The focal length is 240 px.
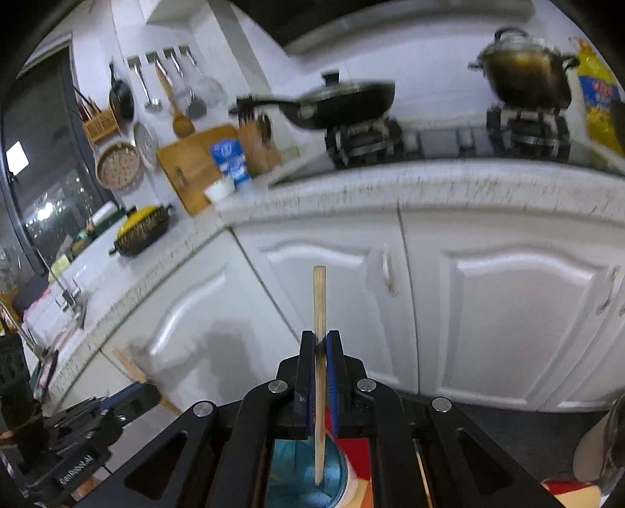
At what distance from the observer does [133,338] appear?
0.418 m

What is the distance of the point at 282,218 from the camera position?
0.487m

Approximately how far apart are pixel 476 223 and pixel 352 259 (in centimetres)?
24.5

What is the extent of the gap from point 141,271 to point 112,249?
38.3 cm

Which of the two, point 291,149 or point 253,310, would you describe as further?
point 291,149

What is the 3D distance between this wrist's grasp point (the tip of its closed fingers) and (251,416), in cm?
6.8

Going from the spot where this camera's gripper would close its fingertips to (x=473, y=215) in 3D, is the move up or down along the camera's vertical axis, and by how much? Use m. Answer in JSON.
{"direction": "up", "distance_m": 0.122}

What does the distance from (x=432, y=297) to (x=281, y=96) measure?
38.82 inches

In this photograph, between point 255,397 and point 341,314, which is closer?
point 255,397

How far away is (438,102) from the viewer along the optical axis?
56.1 cm

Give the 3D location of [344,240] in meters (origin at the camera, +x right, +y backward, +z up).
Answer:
(0.055, -0.441, 0.069)

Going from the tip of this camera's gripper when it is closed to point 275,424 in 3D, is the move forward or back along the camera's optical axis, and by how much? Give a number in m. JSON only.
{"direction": "back", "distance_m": 0.060}

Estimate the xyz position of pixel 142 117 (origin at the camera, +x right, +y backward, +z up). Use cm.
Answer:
(-62.3, -55.5, 57.9)

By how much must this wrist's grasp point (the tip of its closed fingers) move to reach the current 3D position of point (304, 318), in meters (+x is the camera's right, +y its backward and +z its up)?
(-0.033, -0.616, -0.092)

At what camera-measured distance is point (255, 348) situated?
0.726 m

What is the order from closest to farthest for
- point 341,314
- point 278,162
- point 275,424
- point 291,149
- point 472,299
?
point 275,424, point 472,299, point 341,314, point 278,162, point 291,149

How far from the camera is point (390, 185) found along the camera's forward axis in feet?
0.976

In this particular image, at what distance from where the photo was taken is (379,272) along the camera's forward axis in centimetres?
44.8

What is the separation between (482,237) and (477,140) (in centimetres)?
21.7

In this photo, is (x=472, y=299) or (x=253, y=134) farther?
(x=253, y=134)

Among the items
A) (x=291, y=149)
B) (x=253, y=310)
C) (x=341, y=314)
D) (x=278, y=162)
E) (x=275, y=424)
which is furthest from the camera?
(x=291, y=149)

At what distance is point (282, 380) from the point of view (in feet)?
0.283

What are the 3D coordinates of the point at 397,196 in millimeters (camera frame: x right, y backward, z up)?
(112, -303, 111)

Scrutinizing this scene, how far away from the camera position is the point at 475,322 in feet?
1.281

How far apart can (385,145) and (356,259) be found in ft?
0.922

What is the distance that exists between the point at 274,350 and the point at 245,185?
1.913 ft

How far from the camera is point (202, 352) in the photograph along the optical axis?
57.5 centimetres
